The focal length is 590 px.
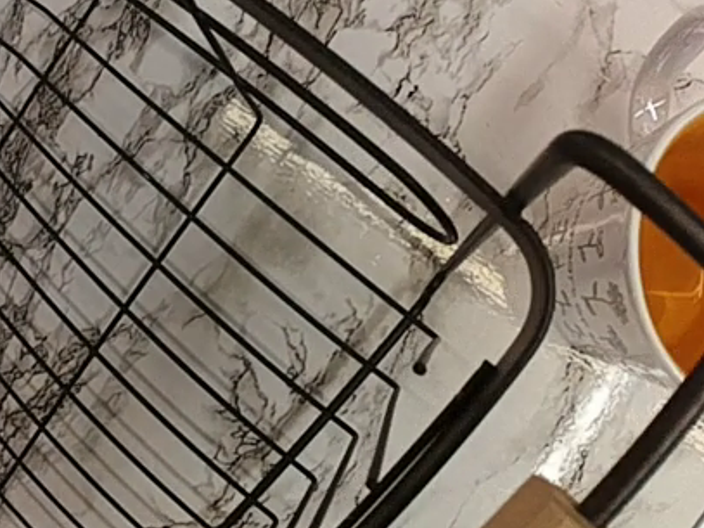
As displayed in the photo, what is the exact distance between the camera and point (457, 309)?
0.831 ft

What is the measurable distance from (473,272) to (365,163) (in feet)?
0.22

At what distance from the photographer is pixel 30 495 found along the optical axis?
0.28 m

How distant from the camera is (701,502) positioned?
0.23 m

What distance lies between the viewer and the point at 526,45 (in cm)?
25.3

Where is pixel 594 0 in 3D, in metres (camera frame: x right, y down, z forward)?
(0.119, -0.127, 0.249)

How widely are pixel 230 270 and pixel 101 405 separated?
0.10 metres

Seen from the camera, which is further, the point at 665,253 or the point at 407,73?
the point at 407,73

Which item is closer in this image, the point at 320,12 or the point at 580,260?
the point at 580,260

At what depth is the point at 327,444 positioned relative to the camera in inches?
10.16

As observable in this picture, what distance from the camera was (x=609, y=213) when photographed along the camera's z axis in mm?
150

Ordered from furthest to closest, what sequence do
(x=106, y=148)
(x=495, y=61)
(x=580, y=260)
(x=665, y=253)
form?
(x=106, y=148)
(x=495, y=61)
(x=665, y=253)
(x=580, y=260)

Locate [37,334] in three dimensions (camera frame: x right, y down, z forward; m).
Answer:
(-0.167, 0.038, 0.278)

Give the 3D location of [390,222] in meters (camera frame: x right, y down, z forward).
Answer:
(0.017, -0.018, 0.258)

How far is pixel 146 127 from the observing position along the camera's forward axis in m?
0.27

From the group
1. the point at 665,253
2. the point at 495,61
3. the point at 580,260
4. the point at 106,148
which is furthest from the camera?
the point at 106,148

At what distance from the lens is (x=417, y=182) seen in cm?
24.9

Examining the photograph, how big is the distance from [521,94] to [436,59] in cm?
4.2

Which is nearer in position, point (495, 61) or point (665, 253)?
point (665, 253)

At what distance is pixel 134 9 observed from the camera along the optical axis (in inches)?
10.95

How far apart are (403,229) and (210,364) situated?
0.11 meters

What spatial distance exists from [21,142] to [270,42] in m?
0.15

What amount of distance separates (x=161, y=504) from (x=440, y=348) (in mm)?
159
